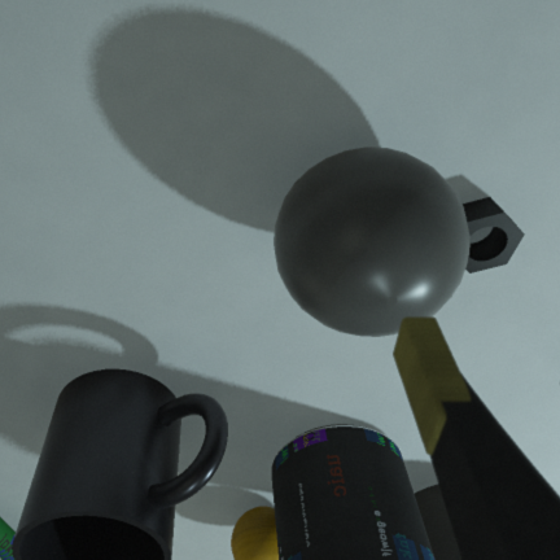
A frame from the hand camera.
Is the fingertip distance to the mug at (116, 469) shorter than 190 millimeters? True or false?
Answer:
True.
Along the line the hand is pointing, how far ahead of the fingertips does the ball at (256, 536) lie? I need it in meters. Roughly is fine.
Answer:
0.08 meters.
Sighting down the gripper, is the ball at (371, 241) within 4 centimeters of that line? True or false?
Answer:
False.
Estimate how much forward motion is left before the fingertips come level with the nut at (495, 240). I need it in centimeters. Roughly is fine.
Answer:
11 centimeters.
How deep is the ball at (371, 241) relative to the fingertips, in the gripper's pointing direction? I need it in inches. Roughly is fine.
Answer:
2 inches.
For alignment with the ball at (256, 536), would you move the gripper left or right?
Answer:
Right.
